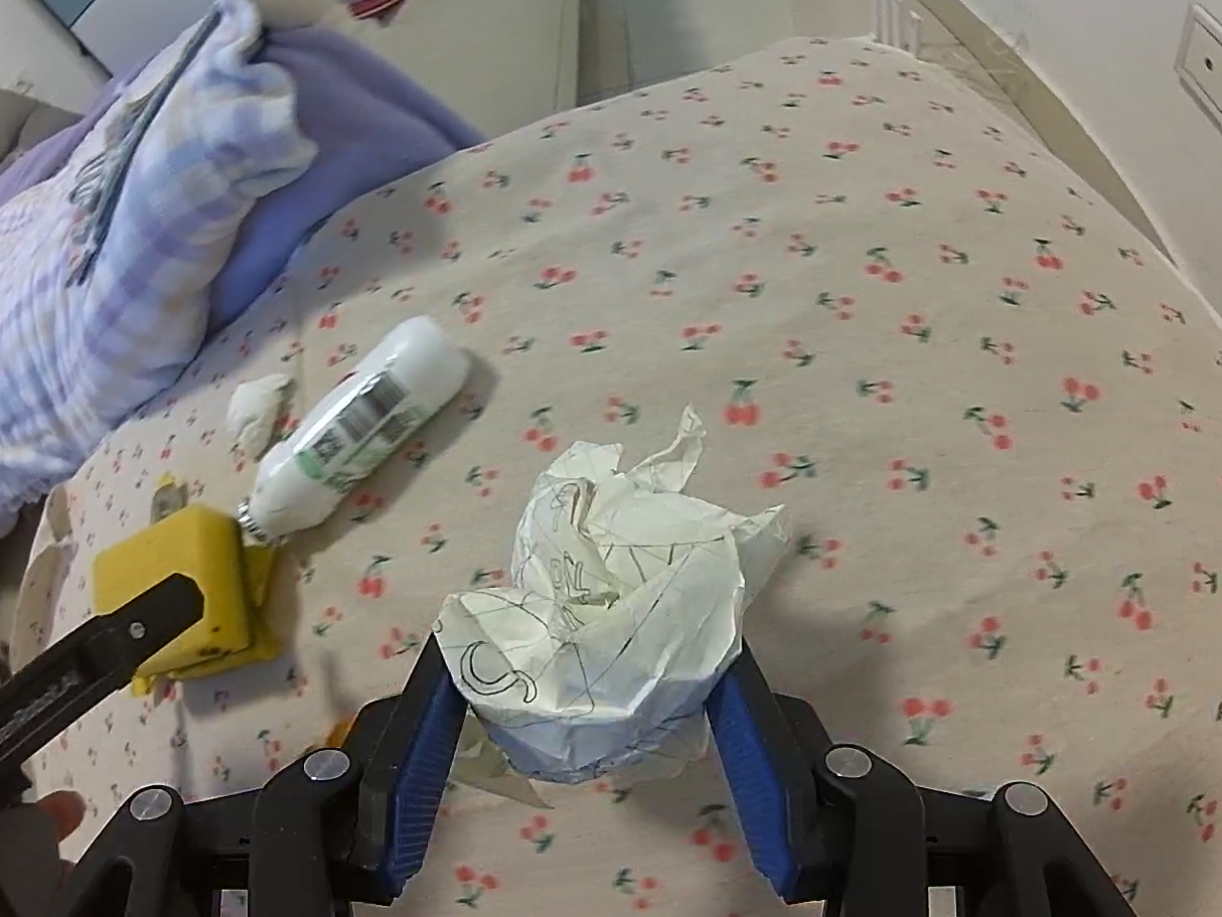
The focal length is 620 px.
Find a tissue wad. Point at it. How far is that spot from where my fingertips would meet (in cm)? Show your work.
Where the fingertips would meet: pixel (594, 660), depth ≈ 12.9 cm
Tissue wad: pixel (592, 663), depth ≈ 10.4 cm
Ahead = object depth - fingertip depth = 10.4 - 12.9 = -2.5 cm
Right of the fingertips ≈ -0.1 cm
Down from the fingertips ≈ -0.6 cm
Distance = sqrt(ahead^2 + right^2 + down^2) = sqrt((-2.5)^2 + (-0.1)^2 + (-0.6)^2) = 2.6 cm
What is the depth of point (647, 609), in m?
0.108
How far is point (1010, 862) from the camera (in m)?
0.051
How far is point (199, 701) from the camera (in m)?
0.244
